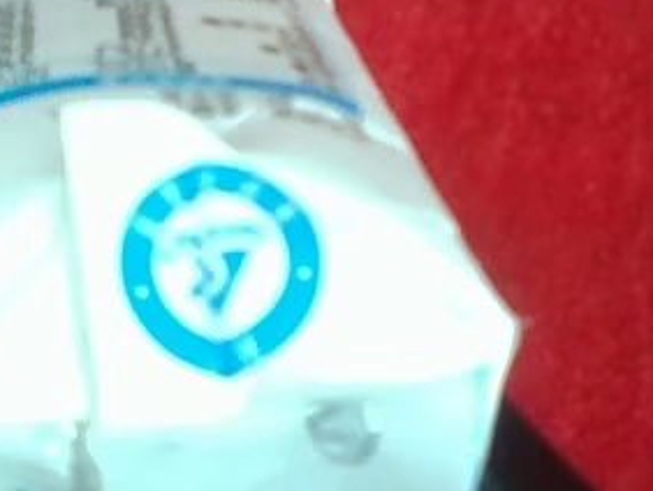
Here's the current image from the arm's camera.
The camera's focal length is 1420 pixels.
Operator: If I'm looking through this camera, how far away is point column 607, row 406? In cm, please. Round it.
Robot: approx. 22 centimetres
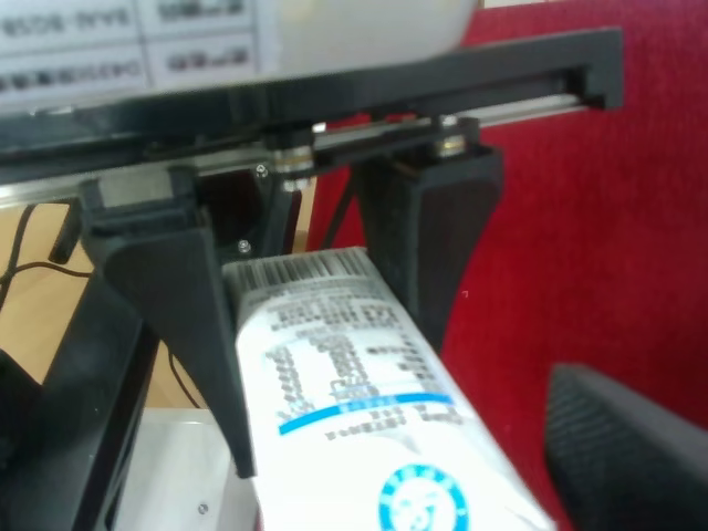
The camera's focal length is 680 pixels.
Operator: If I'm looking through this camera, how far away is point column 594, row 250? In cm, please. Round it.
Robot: approx. 38 centimetres
